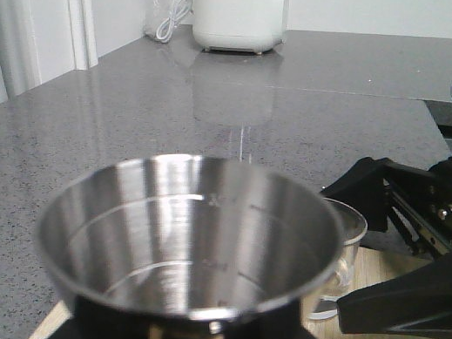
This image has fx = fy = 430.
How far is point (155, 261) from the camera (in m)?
0.133
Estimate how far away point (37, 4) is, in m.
0.724
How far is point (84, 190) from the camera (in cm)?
11.2
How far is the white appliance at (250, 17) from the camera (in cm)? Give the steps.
Physical size ≈ 20.8 cm
Edge pixels: (193, 17), (286, 17)
Apparent size = 286 − 193 = 93 px
Depth = focal length × physical size ÷ apparent size = 430 × 20.8 ÷ 93 = 96.2 cm
